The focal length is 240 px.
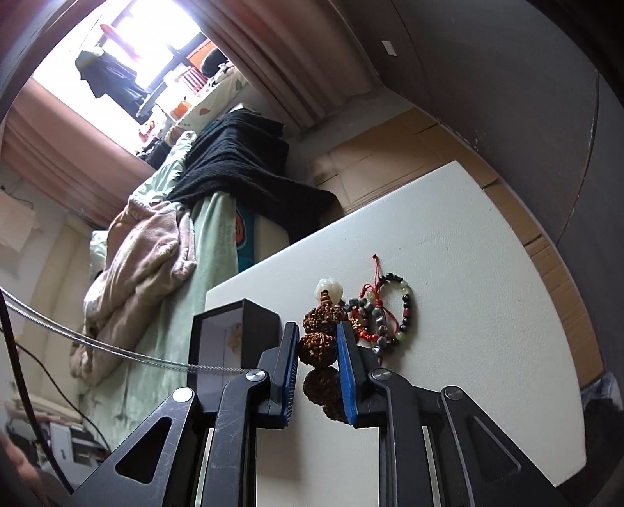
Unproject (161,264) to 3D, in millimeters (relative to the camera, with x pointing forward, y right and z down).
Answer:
(471, -353, -10)

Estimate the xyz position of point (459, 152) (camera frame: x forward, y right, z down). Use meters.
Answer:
(0.727, 0.553, -0.447)

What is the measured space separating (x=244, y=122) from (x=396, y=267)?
1016mm

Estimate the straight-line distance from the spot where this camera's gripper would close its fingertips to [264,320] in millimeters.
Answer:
143

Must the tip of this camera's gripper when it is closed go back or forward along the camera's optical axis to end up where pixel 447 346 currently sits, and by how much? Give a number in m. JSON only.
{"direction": "forward", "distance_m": 0.041}

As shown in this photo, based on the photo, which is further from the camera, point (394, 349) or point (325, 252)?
point (325, 252)

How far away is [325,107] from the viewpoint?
1.26 meters

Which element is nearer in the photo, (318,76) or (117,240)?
(117,240)

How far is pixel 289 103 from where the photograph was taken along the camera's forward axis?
1167mm

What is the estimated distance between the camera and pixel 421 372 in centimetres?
17.3

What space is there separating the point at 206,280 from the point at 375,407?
440mm

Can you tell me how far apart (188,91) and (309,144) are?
143.1 centimetres

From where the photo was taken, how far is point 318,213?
91.6 cm

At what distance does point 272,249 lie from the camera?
712 mm

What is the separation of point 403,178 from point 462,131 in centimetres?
32.7

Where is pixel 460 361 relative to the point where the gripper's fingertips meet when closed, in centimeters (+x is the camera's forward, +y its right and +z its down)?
(2.9, 11.5, 3.8)

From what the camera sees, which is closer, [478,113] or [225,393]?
[225,393]

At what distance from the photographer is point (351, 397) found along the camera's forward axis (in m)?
0.07

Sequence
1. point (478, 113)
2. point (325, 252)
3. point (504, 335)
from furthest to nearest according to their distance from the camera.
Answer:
point (478, 113)
point (325, 252)
point (504, 335)

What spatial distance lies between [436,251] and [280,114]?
1.41 meters

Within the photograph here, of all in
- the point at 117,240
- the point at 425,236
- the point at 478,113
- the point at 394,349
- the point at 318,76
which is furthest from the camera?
the point at 318,76

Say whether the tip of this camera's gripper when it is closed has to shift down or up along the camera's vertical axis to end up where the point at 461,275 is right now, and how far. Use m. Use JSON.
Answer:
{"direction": "up", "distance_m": 0.030}

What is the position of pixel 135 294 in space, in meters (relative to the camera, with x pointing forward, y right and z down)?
(0.463, -0.439, 0.063)

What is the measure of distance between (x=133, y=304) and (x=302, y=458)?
51.6 centimetres

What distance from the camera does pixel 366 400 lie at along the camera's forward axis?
6.9cm

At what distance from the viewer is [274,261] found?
0.33m

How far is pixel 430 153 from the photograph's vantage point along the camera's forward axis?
0.80m
